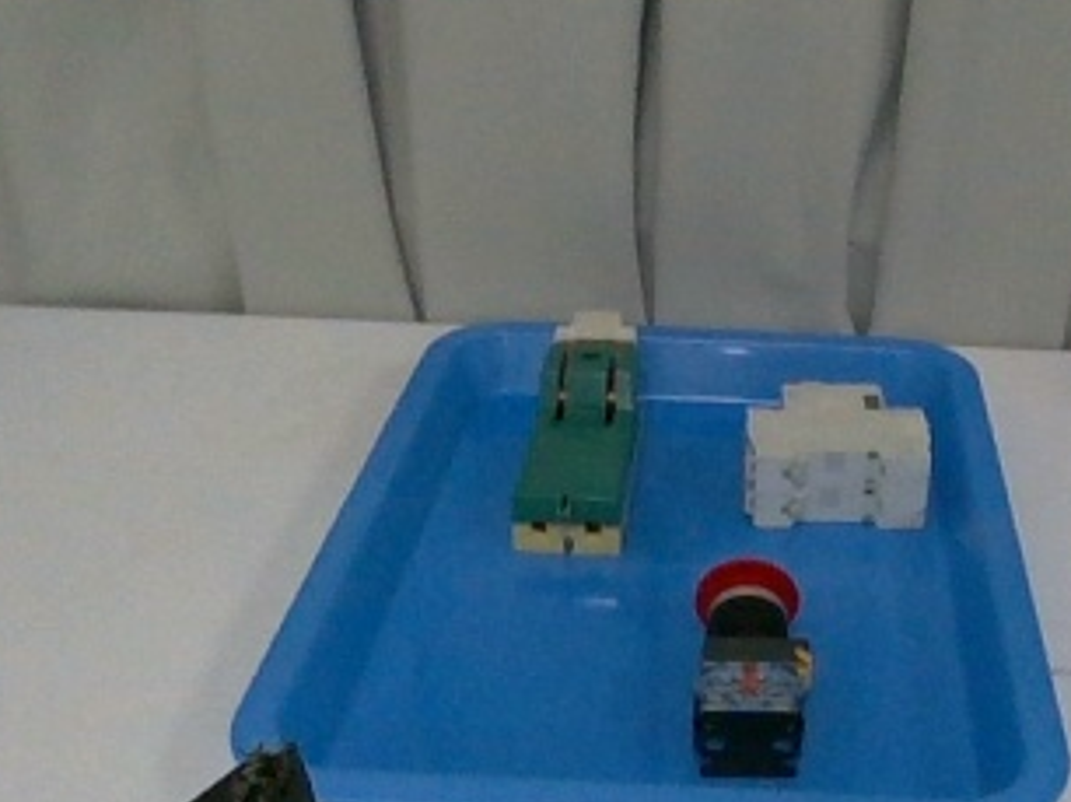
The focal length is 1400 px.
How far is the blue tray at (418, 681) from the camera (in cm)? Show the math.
Actual size ≈ 25.7 cm
Opposite edges: (318, 560), (1031, 597)
Size in pixels = √((1031 - 318)² + (597 - 560)²) = 714 px
Distance from the camera = focal length × actual size / size in pixels = 1400 × 25.7 / 714 = 50.4 cm
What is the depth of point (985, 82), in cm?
65.1
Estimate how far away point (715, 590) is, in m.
0.502
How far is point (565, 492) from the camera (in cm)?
55.7
